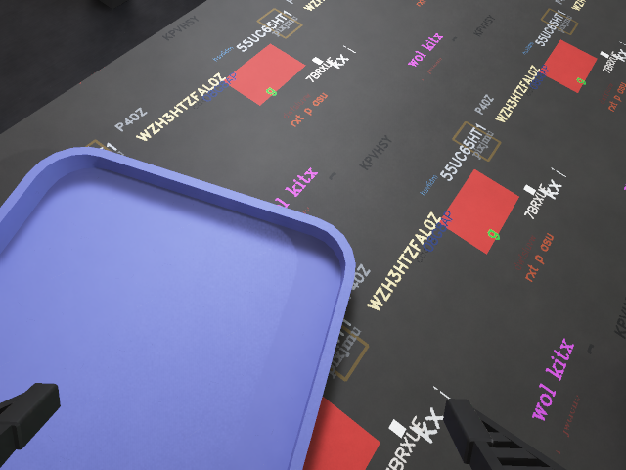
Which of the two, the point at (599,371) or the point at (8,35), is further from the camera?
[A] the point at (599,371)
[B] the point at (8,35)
B
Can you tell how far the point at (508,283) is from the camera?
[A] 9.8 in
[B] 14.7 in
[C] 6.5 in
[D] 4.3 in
A
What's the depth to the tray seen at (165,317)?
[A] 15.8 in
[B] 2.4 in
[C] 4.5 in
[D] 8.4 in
D
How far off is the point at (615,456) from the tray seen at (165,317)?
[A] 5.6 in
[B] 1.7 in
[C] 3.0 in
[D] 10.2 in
D
